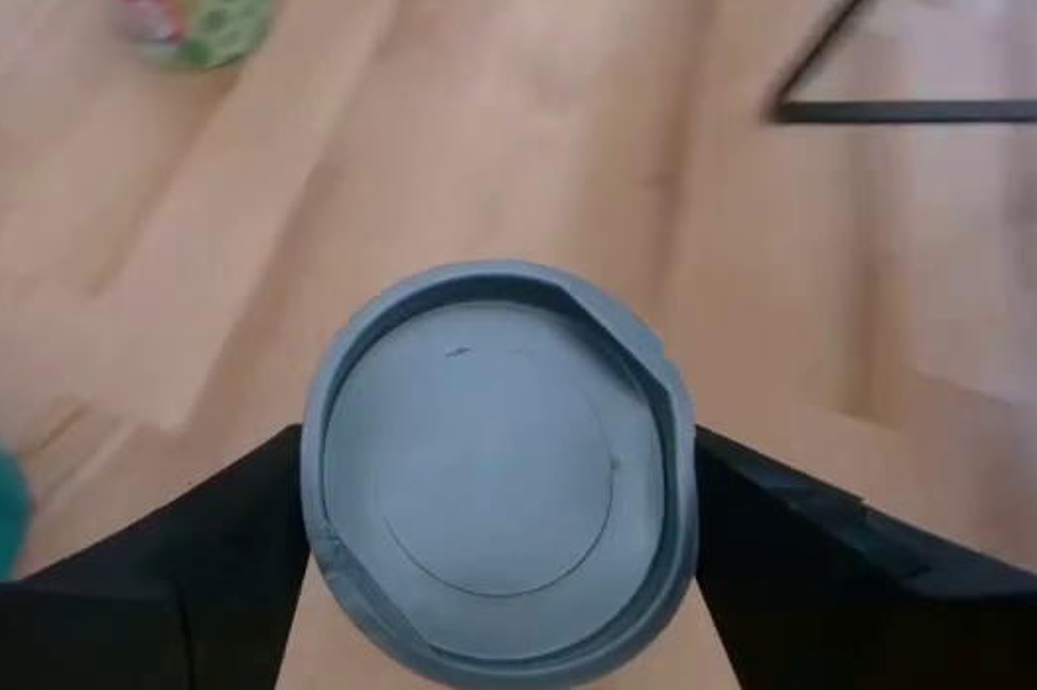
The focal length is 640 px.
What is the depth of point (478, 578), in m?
0.09
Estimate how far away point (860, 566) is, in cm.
6.2
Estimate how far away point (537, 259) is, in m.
0.24
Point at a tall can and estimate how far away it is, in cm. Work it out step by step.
Pixel: (196, 20)
Edges: (121, 24), (269, 24)
Apparent size = 269 − 121 = 148 px
True size ≈ 5.7 cm
Depth = focal length × true size ÷ apparent size = 640 × 5.7 ÷ 148 = 24.6 cm
